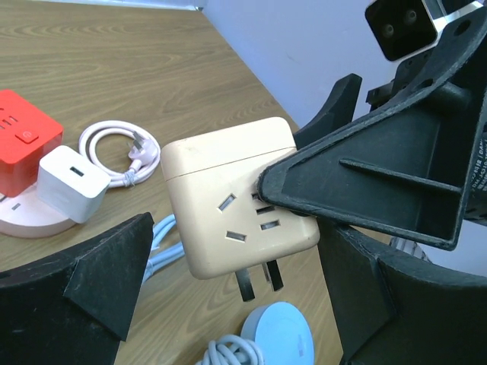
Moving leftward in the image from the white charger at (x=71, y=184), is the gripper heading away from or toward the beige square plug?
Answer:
away from
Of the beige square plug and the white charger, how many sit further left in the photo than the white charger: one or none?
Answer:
none
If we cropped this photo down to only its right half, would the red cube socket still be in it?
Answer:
no
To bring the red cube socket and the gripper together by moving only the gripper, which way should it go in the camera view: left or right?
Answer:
left
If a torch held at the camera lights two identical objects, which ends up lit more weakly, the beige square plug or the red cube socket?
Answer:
the red cube socket
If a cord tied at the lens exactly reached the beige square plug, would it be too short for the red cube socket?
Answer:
yes
